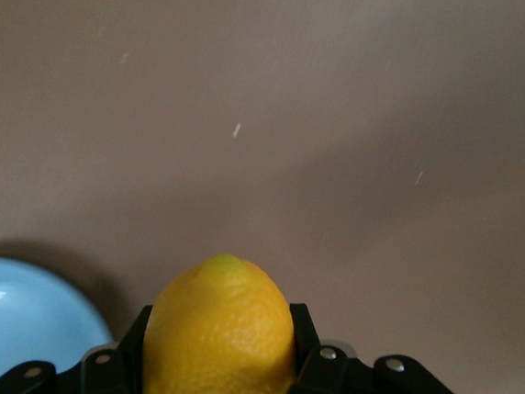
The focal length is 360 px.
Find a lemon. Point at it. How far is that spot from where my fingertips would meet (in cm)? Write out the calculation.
Where the fingertips would meet: pixel (224, 319), depth ≈ 16.4 cm
Lemon: pixel (218, 351), depth ≈ 11.6 cm
Ahead = object depth − fingertip depth = 11.6 − 16.4 = -4.8 cm
Right of the fingertips ≈ 0.1 cm
Down from the fingertips ≈ -0.7 cm
Total distance = √(ahead² + right² + down²) = √((-4.8)² + 0.1² + (-0.7)²) = 4.9 cm
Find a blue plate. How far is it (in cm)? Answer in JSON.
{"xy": [18, 314], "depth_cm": 27.1}
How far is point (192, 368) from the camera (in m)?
0.114
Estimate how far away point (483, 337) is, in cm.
32.8
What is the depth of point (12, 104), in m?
0.264
